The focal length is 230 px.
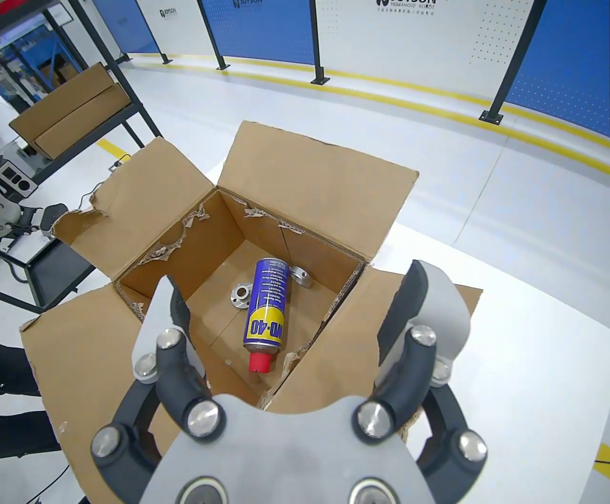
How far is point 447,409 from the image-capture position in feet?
0.239

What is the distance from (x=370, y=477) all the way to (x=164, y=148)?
0.460 meters

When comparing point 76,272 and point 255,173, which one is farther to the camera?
point 76,272

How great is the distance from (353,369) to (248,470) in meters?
0.195

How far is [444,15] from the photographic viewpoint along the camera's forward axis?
134.7 centimetres

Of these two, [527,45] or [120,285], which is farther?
[527,45]

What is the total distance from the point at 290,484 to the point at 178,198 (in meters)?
0.407

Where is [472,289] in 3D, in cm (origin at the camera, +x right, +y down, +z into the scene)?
(14.8, 3.6, 19.8)

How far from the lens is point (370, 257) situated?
290 mm

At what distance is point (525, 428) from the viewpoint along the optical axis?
299mm

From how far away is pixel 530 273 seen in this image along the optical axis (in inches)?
39.15

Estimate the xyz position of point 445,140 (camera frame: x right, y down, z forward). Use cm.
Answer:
(97.3, -73.4, 153.4)

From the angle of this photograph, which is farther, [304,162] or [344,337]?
[304,162]

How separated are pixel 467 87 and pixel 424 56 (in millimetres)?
386

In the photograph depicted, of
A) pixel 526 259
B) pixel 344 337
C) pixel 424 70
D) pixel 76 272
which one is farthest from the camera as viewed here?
pixel 424 70

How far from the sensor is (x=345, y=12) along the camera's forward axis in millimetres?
1676

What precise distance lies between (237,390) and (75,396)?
0.641 feet

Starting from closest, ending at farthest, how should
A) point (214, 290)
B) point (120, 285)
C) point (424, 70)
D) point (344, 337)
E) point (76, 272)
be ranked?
1. point (344, 337)
2. point (120, 285)
3. point (214, 290)
4. point (76, 272)
5. point (424, 70)

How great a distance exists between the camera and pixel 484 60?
4.578 ft

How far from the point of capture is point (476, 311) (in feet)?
1.278

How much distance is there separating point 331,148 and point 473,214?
1.221 meters

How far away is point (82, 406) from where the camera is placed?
0.209 meters

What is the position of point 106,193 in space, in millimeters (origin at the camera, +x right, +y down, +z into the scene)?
(-300, -86, 344)
